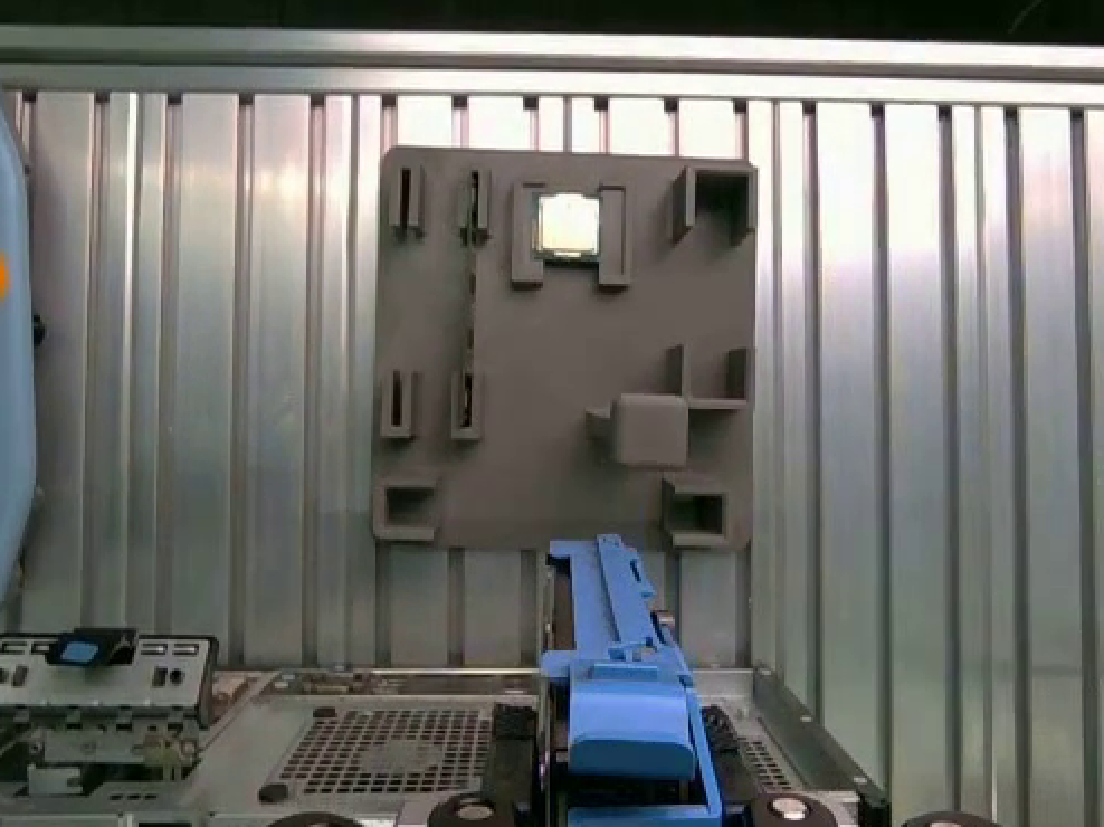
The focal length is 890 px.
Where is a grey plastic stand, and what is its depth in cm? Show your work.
Pixel: (564, 372)
Edge pixels: (379, 345), (752, 356)
Apparent size = √((752 - 379)² + (356 - 345)²) = 373 px
True size ≈ 19.9 cm
Distance from the camera = focal length × true size / apparent size = 890 × 19.9 / 373 = 47.5 cm
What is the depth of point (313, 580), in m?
0.479
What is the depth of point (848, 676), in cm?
49.2
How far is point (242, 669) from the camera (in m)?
0.475
